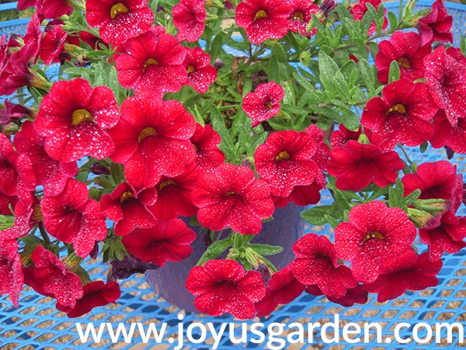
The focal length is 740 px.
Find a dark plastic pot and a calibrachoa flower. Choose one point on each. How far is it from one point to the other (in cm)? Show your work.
Dark plastic pot: pixel (267, 236), depth: about 32.9 cm
Calibrachoa flower: pixel (153, 140), depth: about 26.1 cm
Gap across the image: about 5.8 cm
Depth gap = 32.9 - 26.1 = 6.8 cm
Straight-line distance = sqrt(gap across the image^2 + depth gap^2) = sqrt(5.8^2 + 6.8^2) = 8.9 cm
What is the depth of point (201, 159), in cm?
27.3
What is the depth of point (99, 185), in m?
0.29
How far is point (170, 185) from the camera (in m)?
0.27
